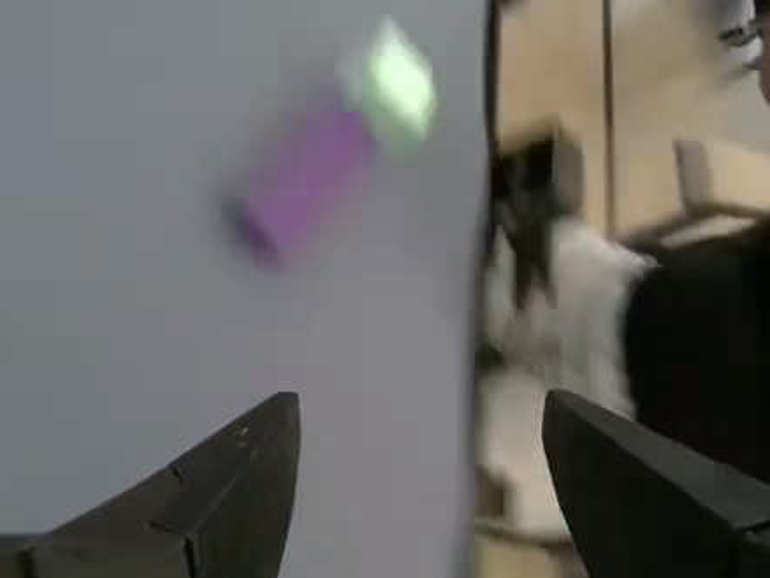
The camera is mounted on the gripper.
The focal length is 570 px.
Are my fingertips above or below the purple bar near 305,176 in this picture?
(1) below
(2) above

1

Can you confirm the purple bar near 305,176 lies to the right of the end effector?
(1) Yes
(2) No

2

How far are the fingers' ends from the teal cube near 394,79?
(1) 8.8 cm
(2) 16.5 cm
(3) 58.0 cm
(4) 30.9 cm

2

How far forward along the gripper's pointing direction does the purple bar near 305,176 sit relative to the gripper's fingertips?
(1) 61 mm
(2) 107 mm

2

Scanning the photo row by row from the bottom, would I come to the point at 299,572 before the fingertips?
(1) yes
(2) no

1

